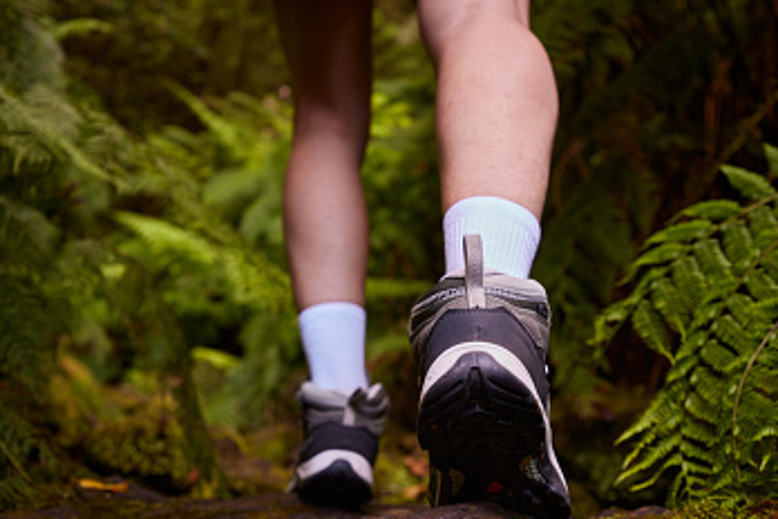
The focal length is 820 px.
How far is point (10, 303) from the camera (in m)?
0.975
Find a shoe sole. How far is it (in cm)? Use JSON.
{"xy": [488, 437], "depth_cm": 61.9}
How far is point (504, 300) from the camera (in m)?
0.652
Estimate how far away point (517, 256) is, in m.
0.674
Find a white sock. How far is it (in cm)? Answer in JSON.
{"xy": [495, 233], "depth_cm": 66.6}
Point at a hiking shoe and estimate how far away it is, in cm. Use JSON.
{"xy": [488, 392], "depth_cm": 58.9}
